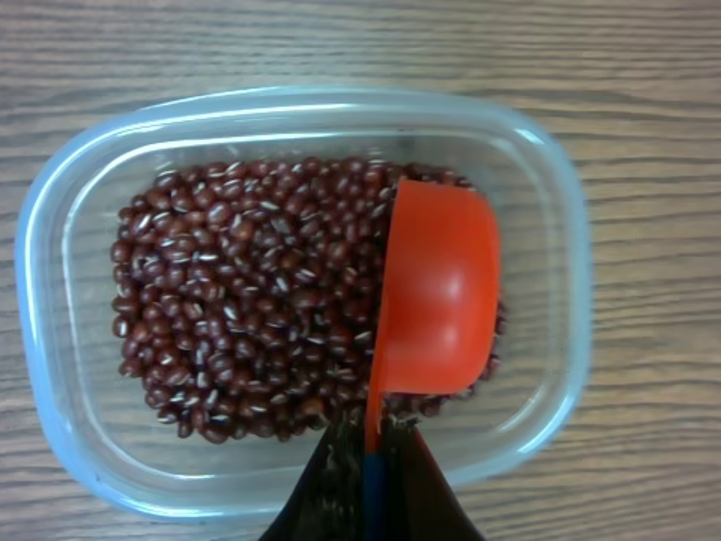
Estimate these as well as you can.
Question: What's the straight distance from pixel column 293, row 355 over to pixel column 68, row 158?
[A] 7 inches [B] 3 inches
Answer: B

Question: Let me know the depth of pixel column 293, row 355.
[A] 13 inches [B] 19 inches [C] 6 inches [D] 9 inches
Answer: C

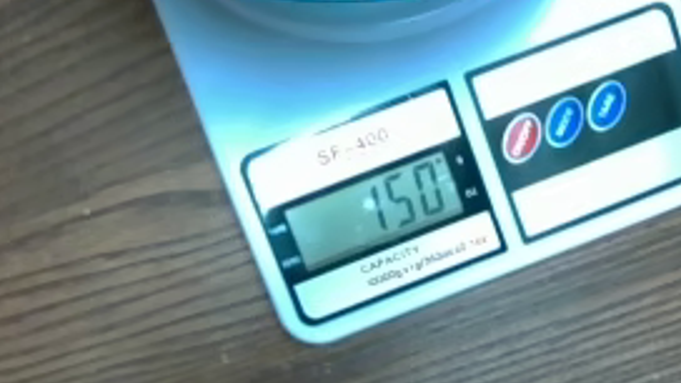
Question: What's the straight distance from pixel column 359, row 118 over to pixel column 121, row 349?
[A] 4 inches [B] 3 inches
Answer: A

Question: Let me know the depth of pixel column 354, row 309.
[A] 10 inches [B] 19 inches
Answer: A

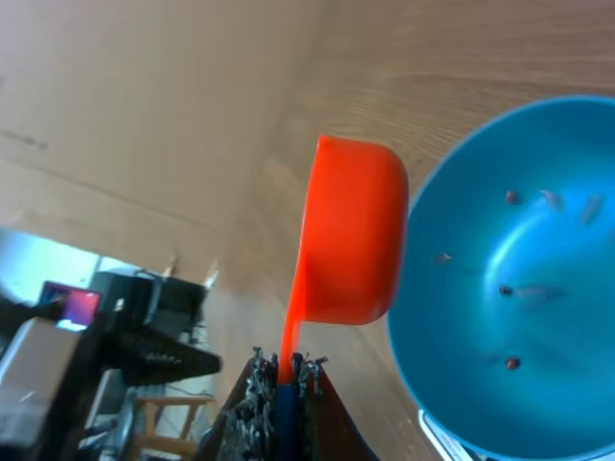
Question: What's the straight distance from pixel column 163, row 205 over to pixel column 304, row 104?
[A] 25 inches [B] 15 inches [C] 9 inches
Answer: B

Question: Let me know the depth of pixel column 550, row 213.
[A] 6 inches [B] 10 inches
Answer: B

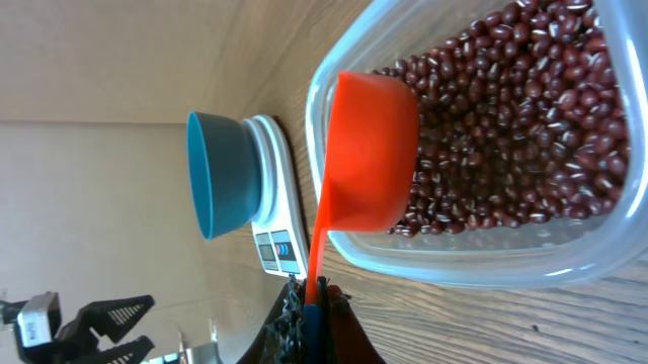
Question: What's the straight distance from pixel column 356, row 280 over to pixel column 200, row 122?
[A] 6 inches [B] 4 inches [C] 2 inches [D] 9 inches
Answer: D

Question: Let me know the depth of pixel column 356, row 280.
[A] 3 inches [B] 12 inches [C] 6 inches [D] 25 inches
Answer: B

